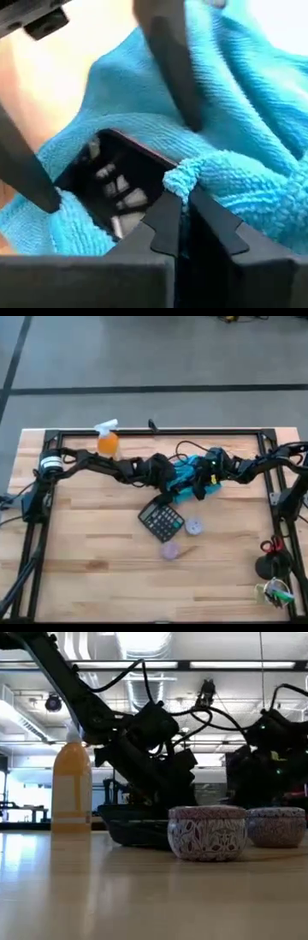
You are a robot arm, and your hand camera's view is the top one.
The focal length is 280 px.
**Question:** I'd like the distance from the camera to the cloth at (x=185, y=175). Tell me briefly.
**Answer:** Looks like 10.4 centimetres.

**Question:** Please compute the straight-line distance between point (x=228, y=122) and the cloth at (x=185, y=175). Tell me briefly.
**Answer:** I get 4.4 centimetres.

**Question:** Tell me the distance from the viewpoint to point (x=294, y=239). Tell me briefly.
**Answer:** Maybe 9.6 centimetres.

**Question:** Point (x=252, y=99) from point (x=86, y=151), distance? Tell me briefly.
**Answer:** Approximately 9.0 centimetres.

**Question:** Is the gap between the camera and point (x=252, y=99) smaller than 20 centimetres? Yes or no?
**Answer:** Yes

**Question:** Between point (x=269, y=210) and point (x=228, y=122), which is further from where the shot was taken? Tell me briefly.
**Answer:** Point (x=228, y=122) is farther.

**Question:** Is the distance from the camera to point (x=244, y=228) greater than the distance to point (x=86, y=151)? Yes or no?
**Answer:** No

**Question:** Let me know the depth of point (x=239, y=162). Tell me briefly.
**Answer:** The camera is 11.0 centimetres from point (x=239, y=162).

